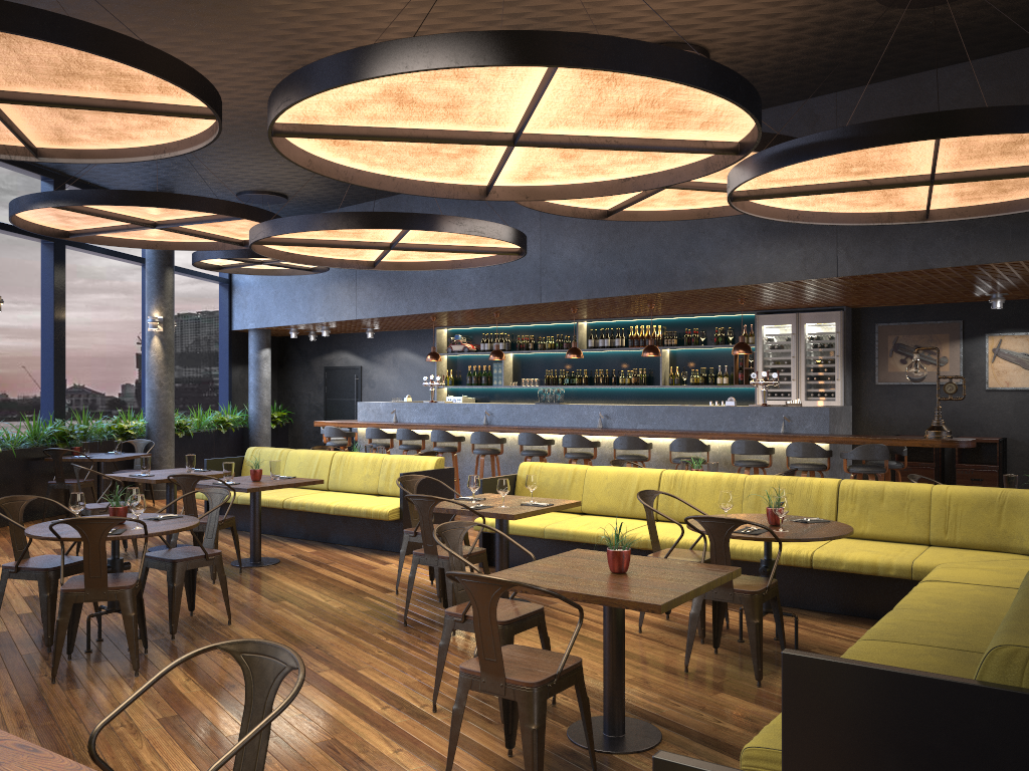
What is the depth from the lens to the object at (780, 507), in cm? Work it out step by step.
Edges: (779, 488), (781, 523)
Actual size across the line of sight ~ 22.8 cm
Apparent size = sqrt((781 - 779)**2 + (523 - 488)**2) = 35 px
Focal length ~ 890 px
Distance = focal length * actual size / apparent size = 890 * 22.8 / 35 = 579.8 cm
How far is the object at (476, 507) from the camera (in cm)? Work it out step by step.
Edges: (463, 508), (491, 506)
Actual size across the line of sight ~ 19.9 cm
Apparent size = sqrt((491 - 463)**2 + (508 - 506)**2) = 28 px
Distance = focal length * actual size / apparent size = 890 * 19.9 / 28 = 632.5 cm
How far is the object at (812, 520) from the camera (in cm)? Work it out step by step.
Edges: (790, 519), (829, 521)
Actual size across the line of sight ~ 25.4 cm
Apparent size = sqrt((829 - 790)**2 + (521 - 519)**2) = 39 px
Distance = focal length * actual size / apparent size = 890 * 25.4 / 39 = 579.6 cm
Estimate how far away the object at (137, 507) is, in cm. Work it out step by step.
Edges: (138, 489), (134, 519)
Actual size across the line of sight ~ 18.4 cm
Apparent size = sqrt((138 - 134)**2 + (519 - 489)**2) = 30 px
Distance = focal length * actual size / apparent size = 890 * 18.4 / 30 = 545.9 cm
